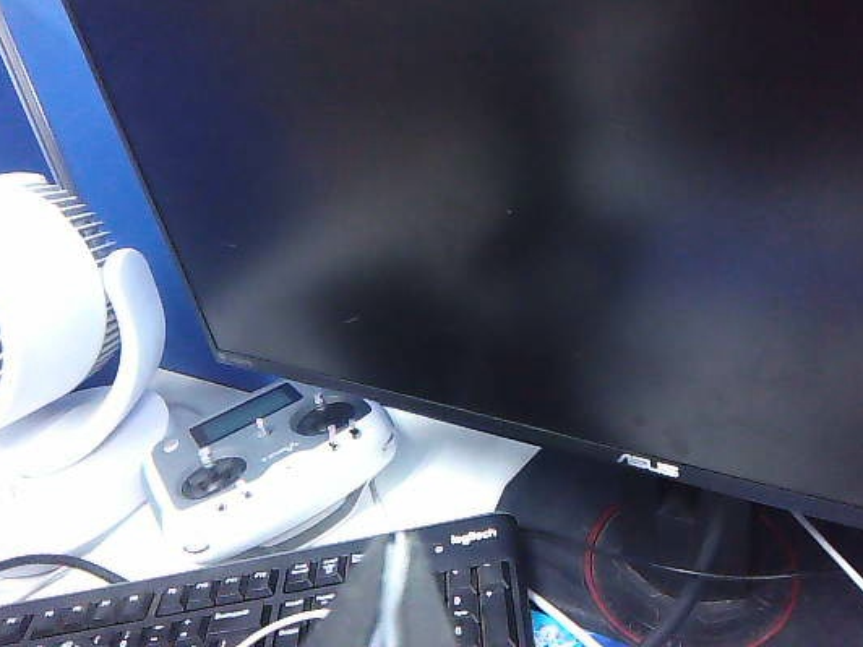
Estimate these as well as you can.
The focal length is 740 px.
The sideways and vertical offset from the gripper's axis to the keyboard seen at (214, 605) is 15.0 centimeters left and 34.6 centimeters down.
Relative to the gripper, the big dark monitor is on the right.
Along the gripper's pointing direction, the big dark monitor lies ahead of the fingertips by 19.8 centimeters.
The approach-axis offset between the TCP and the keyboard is 21.4 centimeters.
